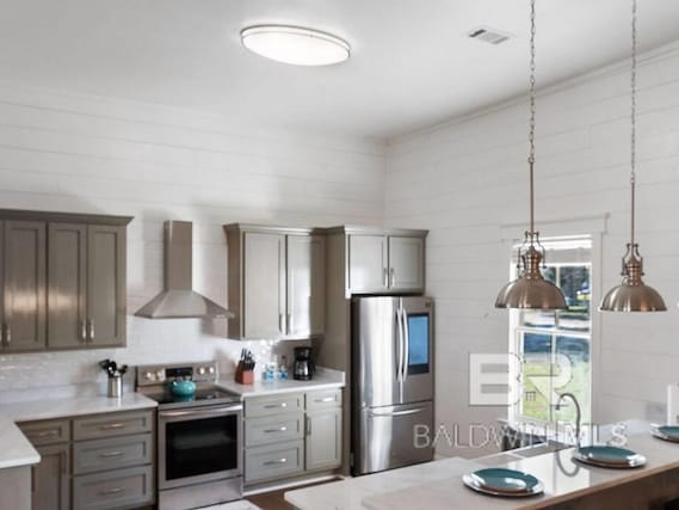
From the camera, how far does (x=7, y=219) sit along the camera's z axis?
13.7 ft

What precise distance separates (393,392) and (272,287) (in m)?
1.40

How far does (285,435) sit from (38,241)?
242 centimetres

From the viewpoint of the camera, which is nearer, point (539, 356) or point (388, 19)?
point (388, 19)

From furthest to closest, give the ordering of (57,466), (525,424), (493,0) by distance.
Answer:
1. (525,424)
2. (57,466)
3. (493,0)

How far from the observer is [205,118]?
5.39m

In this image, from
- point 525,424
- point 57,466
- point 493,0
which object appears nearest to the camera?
point 493,0

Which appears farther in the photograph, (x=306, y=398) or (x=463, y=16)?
(x=306, y=398)

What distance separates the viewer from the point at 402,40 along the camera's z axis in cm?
373

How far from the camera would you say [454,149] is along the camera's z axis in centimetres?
560

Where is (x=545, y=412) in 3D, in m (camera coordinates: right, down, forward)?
(1.57, 1.20, 4.78)

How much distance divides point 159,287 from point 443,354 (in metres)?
2.56

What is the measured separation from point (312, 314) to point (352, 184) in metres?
1.45

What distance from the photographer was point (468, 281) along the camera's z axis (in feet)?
17.7

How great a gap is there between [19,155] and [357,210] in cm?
307

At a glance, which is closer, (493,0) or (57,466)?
(493,0)

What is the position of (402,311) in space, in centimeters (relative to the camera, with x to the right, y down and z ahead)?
(56, 49, 553)

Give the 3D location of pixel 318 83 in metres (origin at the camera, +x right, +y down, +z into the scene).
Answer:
(-0.16, -1.26, 4.56)

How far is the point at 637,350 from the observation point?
4021 millimetres

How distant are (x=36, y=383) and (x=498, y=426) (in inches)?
141

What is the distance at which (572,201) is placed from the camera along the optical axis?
451cm

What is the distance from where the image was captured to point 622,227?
4.14 meters

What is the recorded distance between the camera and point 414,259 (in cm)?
584
